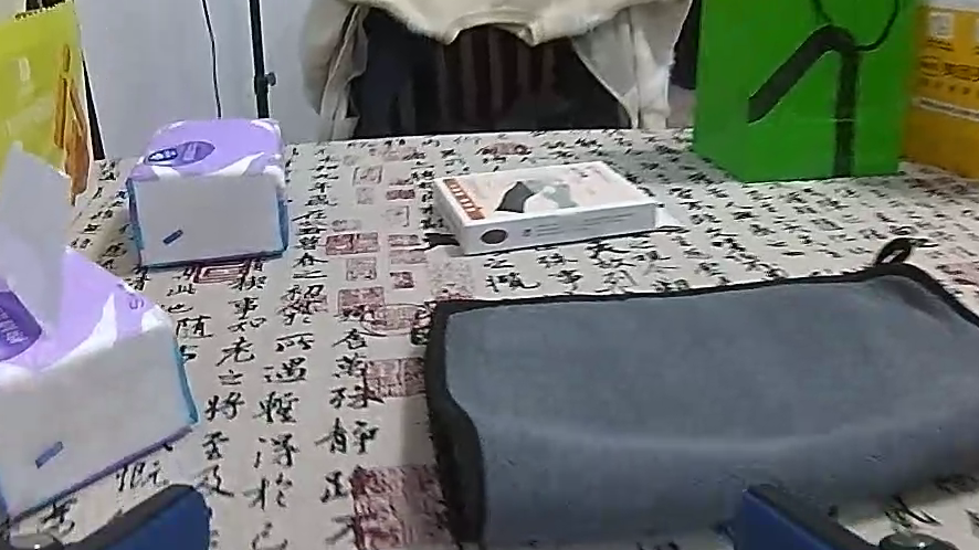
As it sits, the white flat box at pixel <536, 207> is 22mm tall.
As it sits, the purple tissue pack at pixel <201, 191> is 68mm tall.
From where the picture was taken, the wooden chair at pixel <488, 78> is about 1463mm away.
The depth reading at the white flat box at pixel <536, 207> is 535mm.
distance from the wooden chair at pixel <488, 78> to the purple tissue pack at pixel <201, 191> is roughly 1042mm
